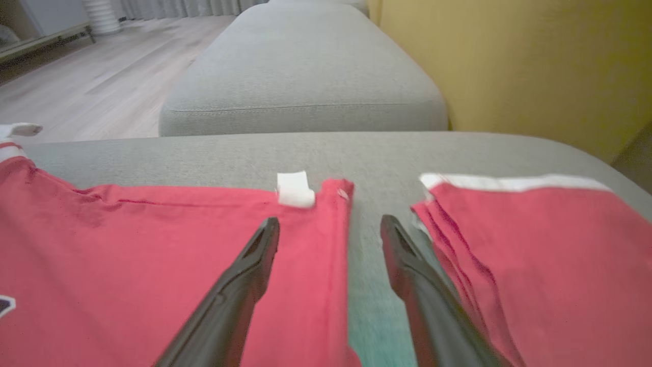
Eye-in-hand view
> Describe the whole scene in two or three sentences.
Two dark gripper fingers reach over red fabric items with white details, which are lying on a grey upholstered seat. One piece is spread out on the left and another looks folded on the right. Behind them are more grey upholstery, a yellow padded surface and a pale wood-look floor.
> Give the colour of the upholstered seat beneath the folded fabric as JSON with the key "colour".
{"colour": "grey"}
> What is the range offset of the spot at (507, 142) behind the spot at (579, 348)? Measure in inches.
8.1 inches.
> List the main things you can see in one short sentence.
Red fabric items, a grey upholstered seat, a yellow cushion-like surface, a wood-look floor and two dark gripper fingers are in view.
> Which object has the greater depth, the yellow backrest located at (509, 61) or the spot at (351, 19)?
The spot at (351, 19).
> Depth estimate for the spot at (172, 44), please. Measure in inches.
77.2 inches.
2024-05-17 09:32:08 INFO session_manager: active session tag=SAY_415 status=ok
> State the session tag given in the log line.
SAY_415
